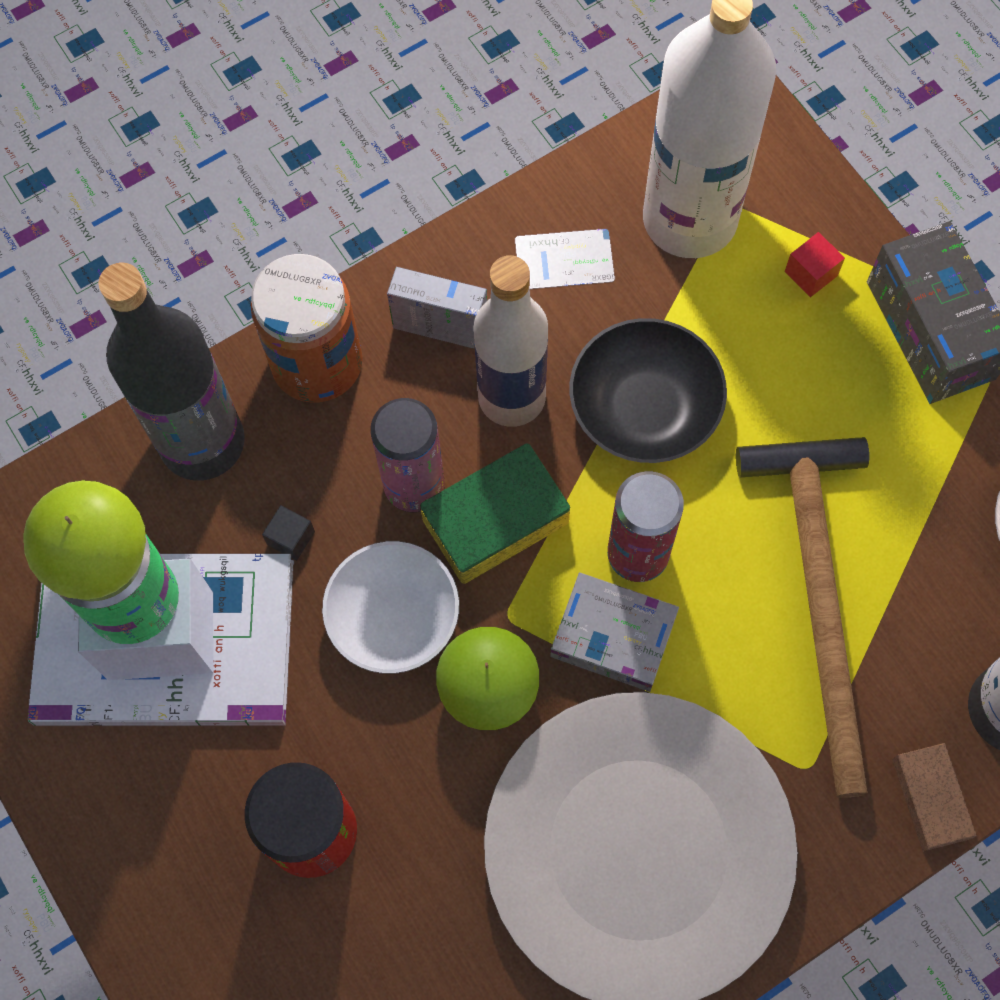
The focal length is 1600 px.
What's the depth to the spot at [647, 943]? Use a full sentence.
Answer: From where the picture was taken, the spot at [647, 943] is about 4.1ft away.
Estimate, in the real 3D scene, the distance from the box at [434, 306] to the can at [644, 526]. Use a full sentence.
Answer: The vector from the box at [434, 306] to the can at [644, 526] has a length of 0.9ft.
What depth does the camera see the box at [434, 306] at? Use a full sentence.
Answer: The camera sees the box at [434, 306] at a depth of 4.5ft.
Looking at this photo, what's the depth of the sponge at [495, 513]? Use a full sentence.
Answer: From the viewpoint of this photo, the sponge at [495, 513] is 4.4ft away.
What's the spatial distance between the sponge at [495, 513] and the spot at [647, 943]? Use a full sentence.
Answer: The sponge at [495, 513] and the spot at [647, 943] sit about 1.2ft from each other.
